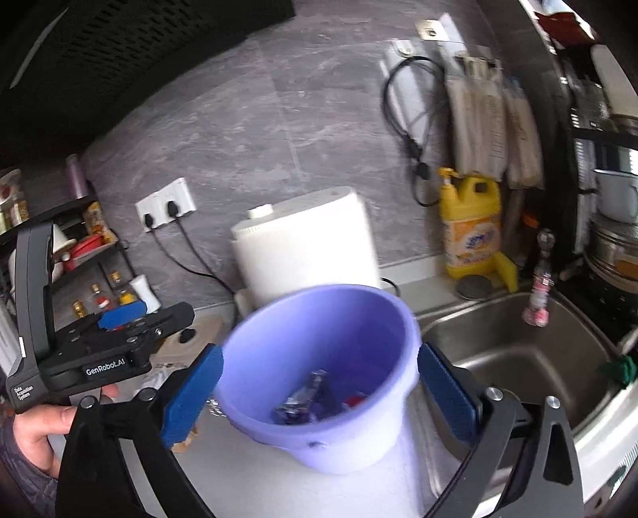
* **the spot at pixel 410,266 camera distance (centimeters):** 54
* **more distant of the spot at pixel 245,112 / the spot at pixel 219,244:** spot at pixel 219,244
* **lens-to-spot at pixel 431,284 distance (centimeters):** 51
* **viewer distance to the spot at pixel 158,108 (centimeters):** 39
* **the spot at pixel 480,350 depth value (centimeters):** 43
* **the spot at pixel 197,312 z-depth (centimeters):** 62
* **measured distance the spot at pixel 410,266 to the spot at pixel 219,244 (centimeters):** 45
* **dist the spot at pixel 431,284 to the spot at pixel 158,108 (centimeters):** 78
